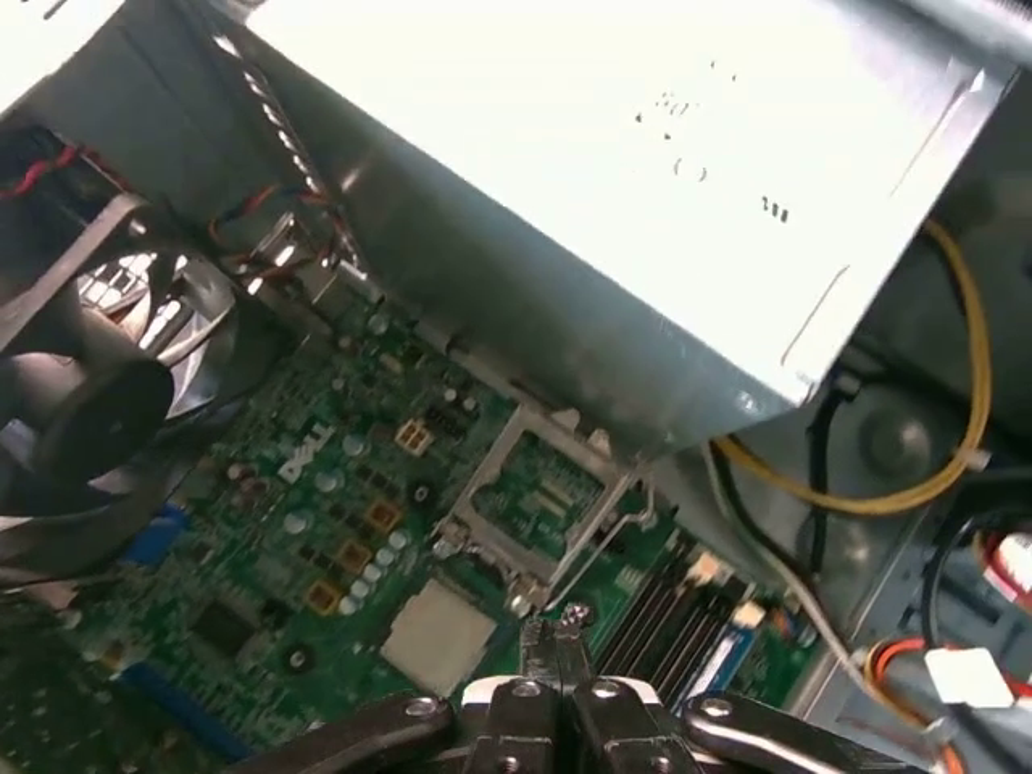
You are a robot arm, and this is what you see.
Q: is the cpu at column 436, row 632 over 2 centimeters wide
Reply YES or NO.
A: YES
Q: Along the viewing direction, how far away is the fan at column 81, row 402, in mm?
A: The fan at column 81, row 402 lies at roughly 140 millimeters from the camera.
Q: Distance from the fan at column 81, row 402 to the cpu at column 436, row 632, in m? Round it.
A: In the real scene, the cpu at column 436, row 632 and the fan at column 81, row 402 are separated by 0.14 meters, point to point.
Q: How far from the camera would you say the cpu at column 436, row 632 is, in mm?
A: The cpu at column 436, row 632 appears at a camera distance of 232 millimeters.
